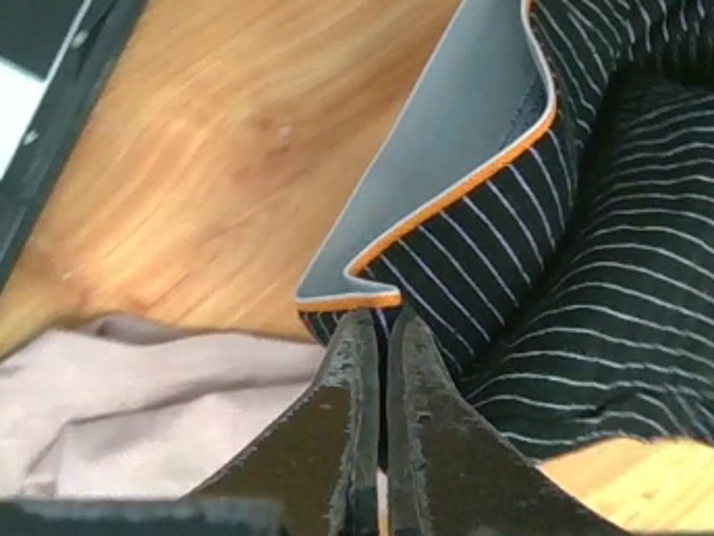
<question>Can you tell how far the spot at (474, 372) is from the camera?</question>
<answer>0.172 m</answer>
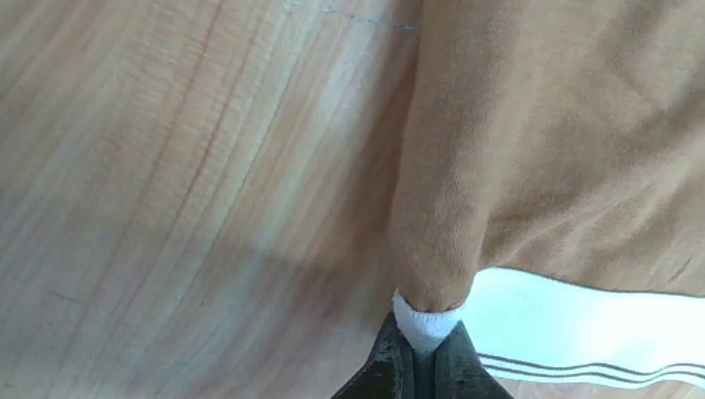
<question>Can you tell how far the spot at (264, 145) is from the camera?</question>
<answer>0.119 m</answer>
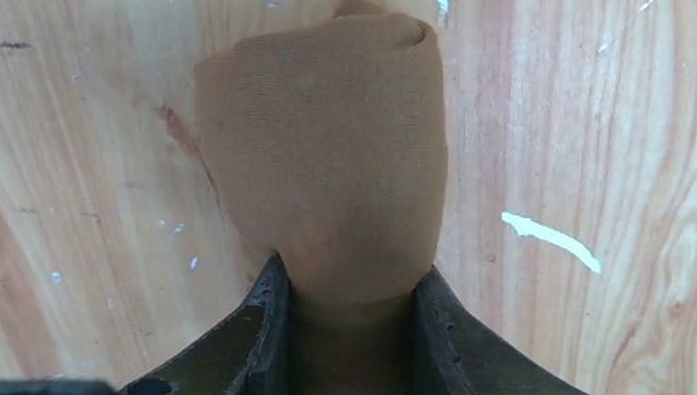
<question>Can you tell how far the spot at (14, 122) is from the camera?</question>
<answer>0.152 m</answer>
